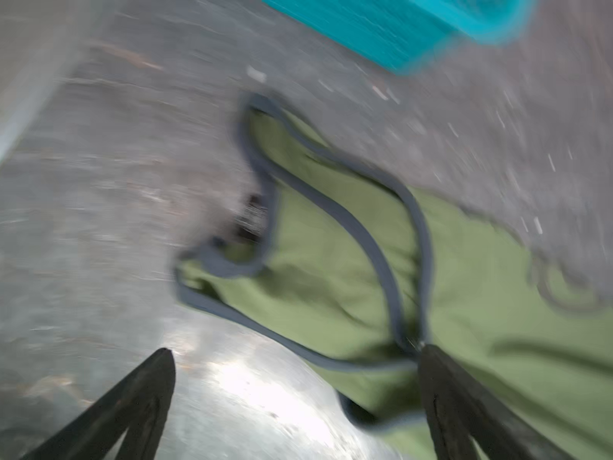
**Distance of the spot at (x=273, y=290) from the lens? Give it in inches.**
9.5

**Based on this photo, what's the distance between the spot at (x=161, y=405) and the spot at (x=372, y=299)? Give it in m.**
0.198

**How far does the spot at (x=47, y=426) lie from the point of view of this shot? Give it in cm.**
21.4

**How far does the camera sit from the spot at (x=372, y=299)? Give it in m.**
0.249

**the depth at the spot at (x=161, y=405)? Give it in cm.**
8.4

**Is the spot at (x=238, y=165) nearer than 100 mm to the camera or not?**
no

